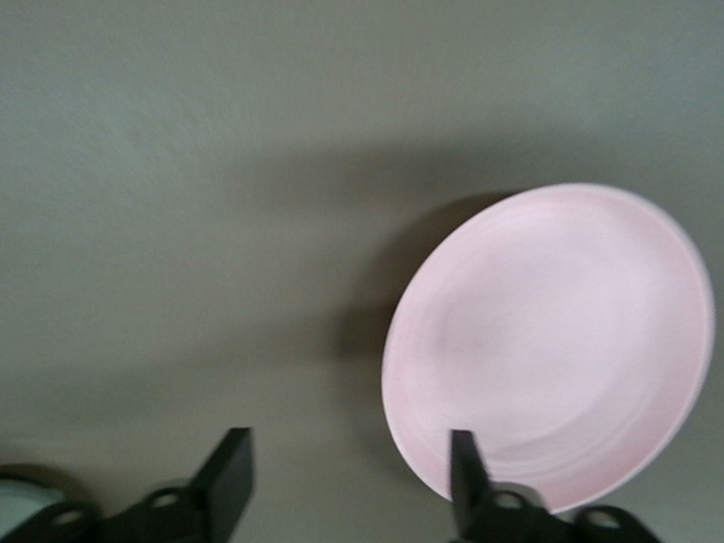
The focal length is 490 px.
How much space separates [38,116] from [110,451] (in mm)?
179

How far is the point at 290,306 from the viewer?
273 mm

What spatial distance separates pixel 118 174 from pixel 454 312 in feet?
0.63

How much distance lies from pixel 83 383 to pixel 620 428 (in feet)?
1.05

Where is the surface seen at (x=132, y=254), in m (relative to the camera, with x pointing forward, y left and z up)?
(0.255, 0.117, 0.009)

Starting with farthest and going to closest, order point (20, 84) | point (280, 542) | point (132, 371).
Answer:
point (280, 542) > point (132, 371) > point (20, 84)

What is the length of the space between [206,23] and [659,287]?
28.9cm

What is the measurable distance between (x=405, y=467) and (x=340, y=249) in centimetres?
14.7

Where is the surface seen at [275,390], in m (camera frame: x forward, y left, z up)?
(0.282, 0.049, -0.068)

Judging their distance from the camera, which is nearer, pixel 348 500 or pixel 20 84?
pixel 20 84

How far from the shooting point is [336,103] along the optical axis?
25.2cm

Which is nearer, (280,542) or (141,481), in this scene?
(141,481)

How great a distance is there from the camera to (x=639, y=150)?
11.03 inches

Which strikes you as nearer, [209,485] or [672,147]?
[209,485]

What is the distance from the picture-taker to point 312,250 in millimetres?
267

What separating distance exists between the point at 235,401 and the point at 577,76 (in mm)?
263

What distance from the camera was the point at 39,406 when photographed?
0.872 ft

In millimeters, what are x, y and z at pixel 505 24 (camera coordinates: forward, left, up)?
(254, -74, 128)

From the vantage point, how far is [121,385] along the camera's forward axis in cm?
26.9

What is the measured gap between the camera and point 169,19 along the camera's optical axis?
0.767 feet

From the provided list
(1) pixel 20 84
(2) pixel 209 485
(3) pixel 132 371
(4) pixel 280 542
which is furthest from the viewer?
(4) pixel 280 542

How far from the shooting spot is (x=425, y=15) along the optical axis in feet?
0.81

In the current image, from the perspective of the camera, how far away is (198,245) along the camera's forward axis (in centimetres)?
25.9
